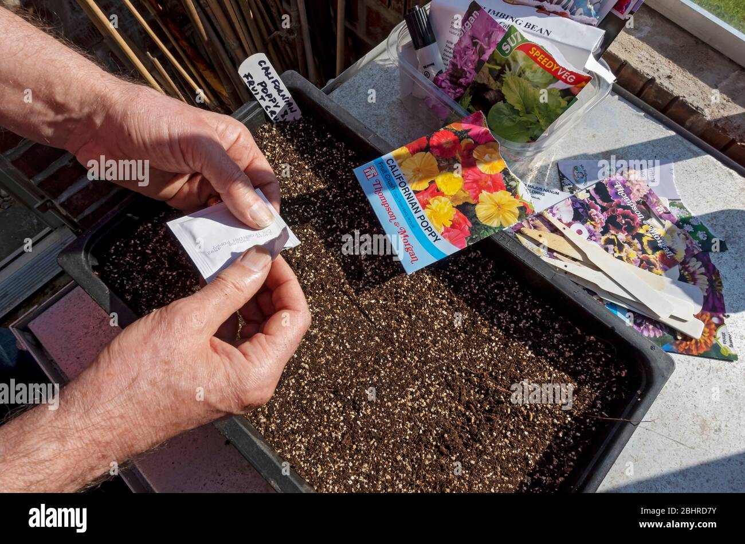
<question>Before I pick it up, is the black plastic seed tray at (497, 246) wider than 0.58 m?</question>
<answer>No.</answer>
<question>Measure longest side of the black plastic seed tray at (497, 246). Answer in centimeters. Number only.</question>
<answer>38.8</answer>
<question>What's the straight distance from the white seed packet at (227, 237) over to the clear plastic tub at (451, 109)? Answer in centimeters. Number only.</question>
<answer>18.8</answer>
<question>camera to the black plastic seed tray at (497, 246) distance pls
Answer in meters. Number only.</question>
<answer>0.366</answer>
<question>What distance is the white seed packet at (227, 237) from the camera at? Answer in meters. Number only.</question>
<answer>0.329</answer>
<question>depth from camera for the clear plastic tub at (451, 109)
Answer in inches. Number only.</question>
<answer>15.4</answer>
